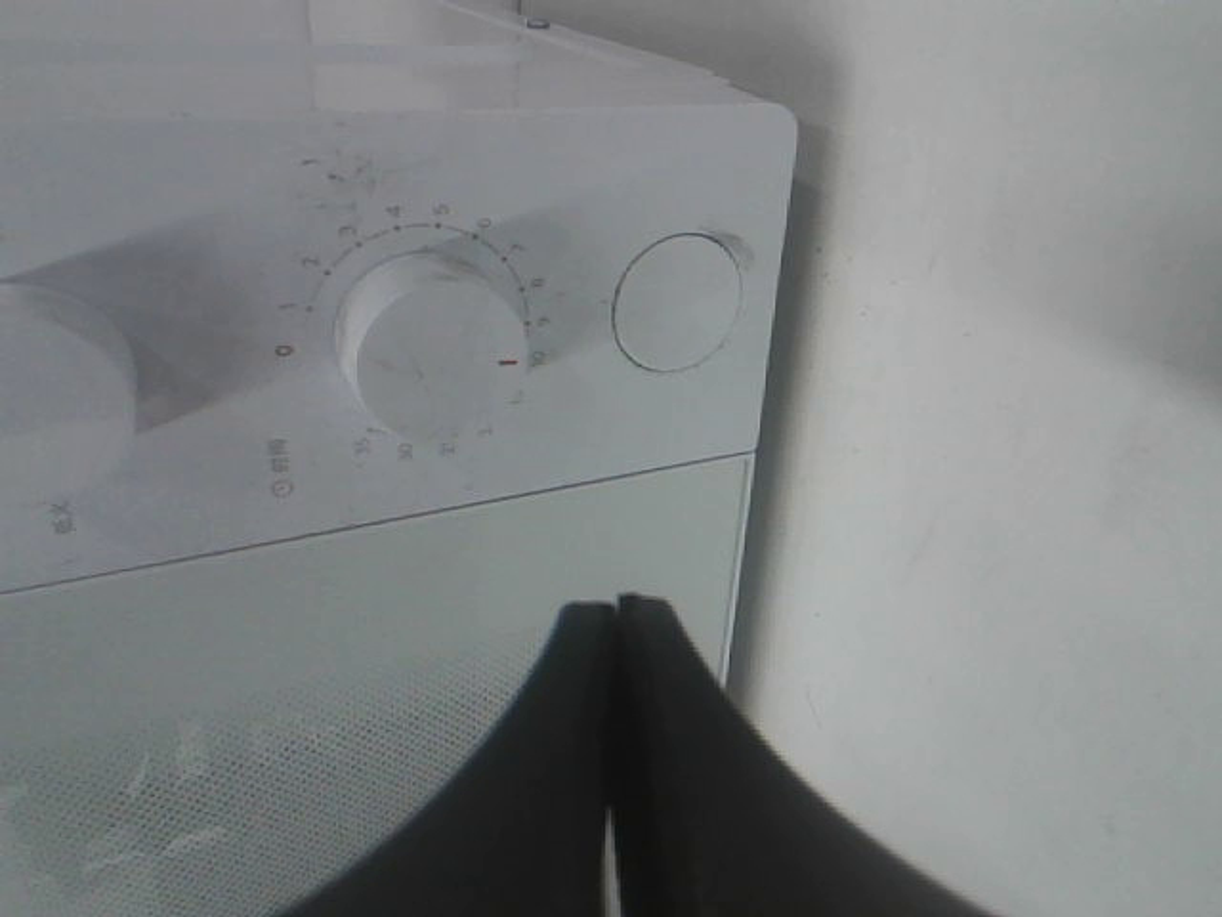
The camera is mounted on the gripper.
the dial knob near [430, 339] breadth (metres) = 0.035
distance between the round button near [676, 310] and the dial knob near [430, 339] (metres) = 0.066
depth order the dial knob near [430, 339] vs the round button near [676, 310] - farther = round button
